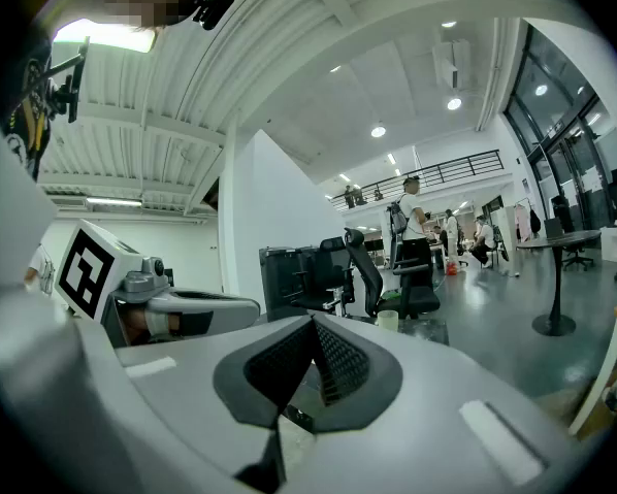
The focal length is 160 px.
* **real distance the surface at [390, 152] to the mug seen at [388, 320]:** 7.61 m.
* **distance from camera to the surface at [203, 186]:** 2.38 m.
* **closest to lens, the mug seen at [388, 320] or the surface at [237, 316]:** The surface at [237, 316].
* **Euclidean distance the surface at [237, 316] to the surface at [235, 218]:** 1.33 m.
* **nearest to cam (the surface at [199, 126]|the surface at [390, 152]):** The surface at [199, 126].
